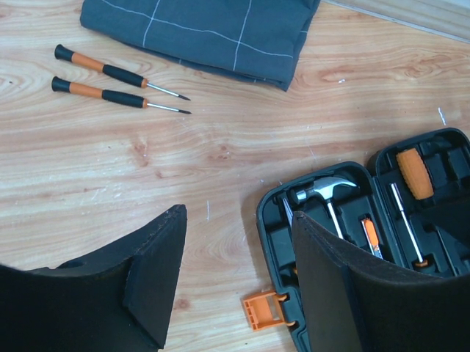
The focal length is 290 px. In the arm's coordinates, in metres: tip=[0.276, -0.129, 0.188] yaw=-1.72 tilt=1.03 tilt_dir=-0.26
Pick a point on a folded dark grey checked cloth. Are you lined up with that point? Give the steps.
Folded dark grey checked cloth: at (205, 29)
Spot straight below the gripper: (210, 217)
Error right in the image ≈ -0.016 m
Error up in the image ≈ 0.201 m
Image right, in the arm's axes = (cos(yaw), sin(yaw)) = (cos(-1.72), sin(-1.72)) = (-0.149, -0.989)
Image up, in the arm's axes = (-sin(yaw), cos(yaw)) = (0.989, -0.149)
Move = error right * image right + error up * image up = -0.016 * (-0.149, -0.989) + 0.201 * (0.989, -0.149) = (0.201, -0.014) m
Target = tip + move = (0.276, -0.129) + (0.201, -0.014) = (0.477, -0.143) m
Distance to move = sqrt(0.201^2 + (-0.014)^2) = 0.201 m
Lined up (within 0.02 m)? 0.201 >= 0.02, so no
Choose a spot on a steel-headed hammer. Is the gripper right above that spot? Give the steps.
Steel-headed hammer: at (324, 187)
Spot straight below the gripper: (210, 217)
Error right in the image ≈ 0.124 m
Error up in the image ≈ 0.036 m
Image right, in the arm's axes = (cos(yaw), sin(yaw)) = (cos(-1.72), sin(-1.72)) = (-0.149, -0.989)
Image up, in the arm's axes = (-sin(yaw), cos(yaw)) = (0.989, -0.149)
Move = error right * image right + error up * image up = 0.124 * (-0.149, -0.989) + 0.036 * (0.989, -0.149) = (0.017, -0.128) m
Target = tip + move = (0.276, -0.129) + (0.017, -0.128) = (0.293, -0.257) m
Distance to move = sqrt(0.017^2 + (-0.128)^2) = 0.129 m
Lined up (within 0.02 m)? 0.129 >= 0.02, so no
